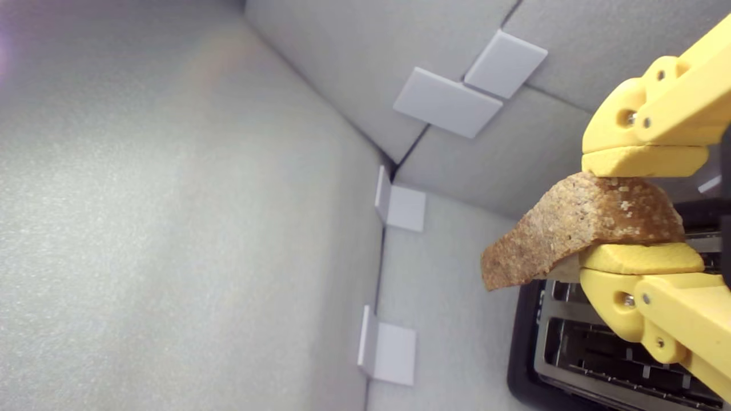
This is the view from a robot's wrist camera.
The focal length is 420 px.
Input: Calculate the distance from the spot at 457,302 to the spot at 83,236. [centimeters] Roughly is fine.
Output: 47 cm.
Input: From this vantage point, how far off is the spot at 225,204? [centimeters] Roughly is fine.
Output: 41 cm.
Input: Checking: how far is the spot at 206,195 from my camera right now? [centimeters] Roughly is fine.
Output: 40 cm.
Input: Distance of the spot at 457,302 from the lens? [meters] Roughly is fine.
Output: 0.61 m.
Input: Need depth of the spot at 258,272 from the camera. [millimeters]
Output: 417 mm.
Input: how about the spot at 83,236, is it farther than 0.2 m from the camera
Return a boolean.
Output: True
